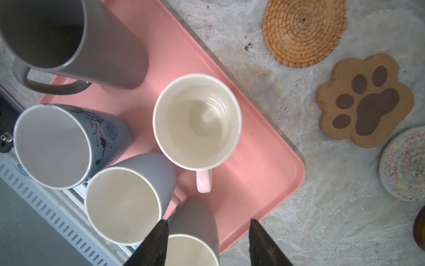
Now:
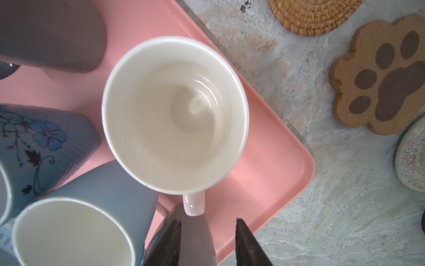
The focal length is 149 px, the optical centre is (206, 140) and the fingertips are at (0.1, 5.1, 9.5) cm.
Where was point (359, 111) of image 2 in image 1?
[341, 126]
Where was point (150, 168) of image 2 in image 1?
[175, 152]
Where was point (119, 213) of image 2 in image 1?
[154, 181]
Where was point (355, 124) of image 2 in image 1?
[339, 137]
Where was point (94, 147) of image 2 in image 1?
[130, 143]
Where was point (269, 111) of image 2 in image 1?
[265, 123]
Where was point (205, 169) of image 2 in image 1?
[212, 157]
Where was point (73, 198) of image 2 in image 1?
[128, 168]
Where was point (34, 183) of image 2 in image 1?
[101, 159]
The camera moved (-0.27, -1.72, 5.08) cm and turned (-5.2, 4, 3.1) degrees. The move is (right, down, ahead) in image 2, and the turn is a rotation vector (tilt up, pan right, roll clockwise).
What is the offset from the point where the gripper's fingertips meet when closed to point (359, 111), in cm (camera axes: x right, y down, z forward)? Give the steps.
In image 1: (341, 126)
Lens distortion: small
Without the rotation = (341, 126) rotated by (5.2, -4, -3.1) degrees = (324, 107)
Shift in x = 324 − 359 = -35 px
Pixels from centre = 324 − 206 = 118 px
Depth = (focal length × move right − pixels from centre × move ahead) / shift = (149 × (-0.27) − 118 × 5.08) / (-35) = (-40.23 − 599.44) / (-35) = -639.67 / (-35) = 18.3 cm
Right of the camera ≈ 18.8 cm
Down from the camera ≈ -3.4 cm
Offset = (right, down, depth) − fingertips = (18.8, -3.4, 18.3) − (0.1, 5.1, 9.5) = (18.7, -8.5, 8.8) cm
Between the fingers? no
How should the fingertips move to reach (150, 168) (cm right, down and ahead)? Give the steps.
In image 1: (175, 152)
Lens distortion: small
Without the rotation = (175, 152) rotated by (5.2, -4, -3.1) degrees = (164, 141)
Shift in y = 141 − 168 = -27 px
Pixels from centre = 141 − 140 = 1 px
Depth = (focal length × move down − pixels from centre × move ahead) / shift = (149 × (-1.72) − 1 × 5.08) / (-27) = (-256.28 − 5.08) / (-27) = -261.36 / (-27) = 9.7 cm
Right of the camera = (x − centre x) × depth / focal length = (150 − 206) × 9.7 / 149 = -3.6 cm
Down from the camera = (y − centre y) × depth / focal length = (168 − 140) × 9.7 / 149 = 1.8 cm
Offset = (right, down, depth) − fingertips = (-3.6, 1.8, 9.7) − (0.1, 5.1, 9.5) = (-3.7, -3.3, 0.2) cm
Between the fingers? no
